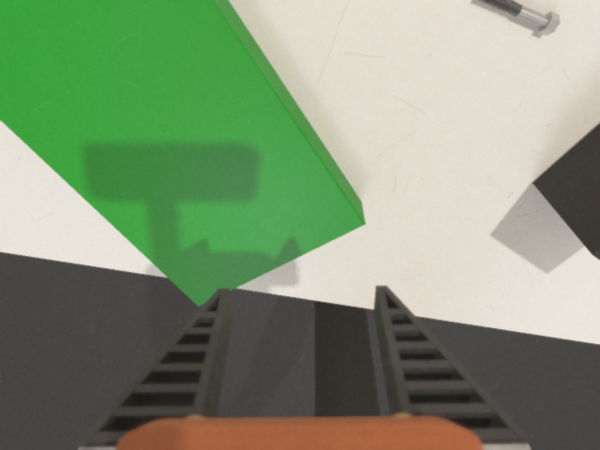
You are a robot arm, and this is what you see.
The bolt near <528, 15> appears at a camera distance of 19 cm.
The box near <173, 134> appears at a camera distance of 20 cm.
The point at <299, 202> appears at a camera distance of 22 cm.
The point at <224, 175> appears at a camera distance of 22 cm.
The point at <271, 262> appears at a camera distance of 25 cm.
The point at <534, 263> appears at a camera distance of 27 cm.
